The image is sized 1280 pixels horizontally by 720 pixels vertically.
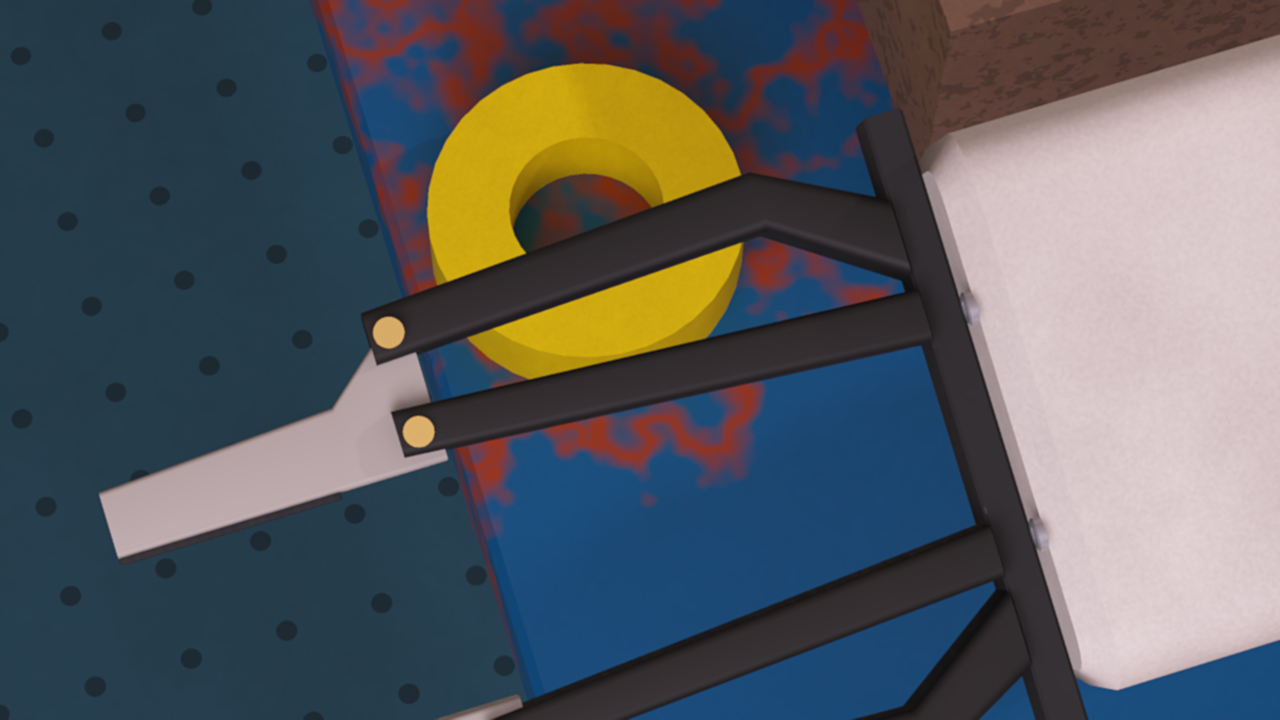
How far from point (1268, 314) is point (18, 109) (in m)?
1.359

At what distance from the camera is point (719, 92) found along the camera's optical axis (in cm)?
88.8

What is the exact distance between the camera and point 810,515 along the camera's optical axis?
2.802ft

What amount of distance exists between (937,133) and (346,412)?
279 millimetres

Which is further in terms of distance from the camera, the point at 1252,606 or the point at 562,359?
the point at 562,359

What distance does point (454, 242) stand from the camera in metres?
0.854

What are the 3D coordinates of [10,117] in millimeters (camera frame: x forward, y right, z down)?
(1897, -287, -111)

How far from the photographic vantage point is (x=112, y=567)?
1822 millimetres

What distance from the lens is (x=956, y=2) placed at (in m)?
0.812

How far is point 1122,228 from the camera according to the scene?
596 millimetres

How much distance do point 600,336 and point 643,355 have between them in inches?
9.57

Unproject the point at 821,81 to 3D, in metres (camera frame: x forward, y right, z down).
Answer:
(0.889, 0.039, -0.060)

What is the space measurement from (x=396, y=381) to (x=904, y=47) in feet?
0.914

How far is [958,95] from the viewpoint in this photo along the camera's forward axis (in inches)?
33.13

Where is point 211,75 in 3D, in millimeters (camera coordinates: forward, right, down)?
(1906, -197, -131)

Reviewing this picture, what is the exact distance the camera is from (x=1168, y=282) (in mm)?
596

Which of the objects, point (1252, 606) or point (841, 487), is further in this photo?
point (841, 487)

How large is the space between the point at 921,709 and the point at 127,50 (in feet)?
4.421

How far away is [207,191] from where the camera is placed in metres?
1.885

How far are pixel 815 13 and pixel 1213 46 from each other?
8.9cm

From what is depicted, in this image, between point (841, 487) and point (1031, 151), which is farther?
point (841, 487)
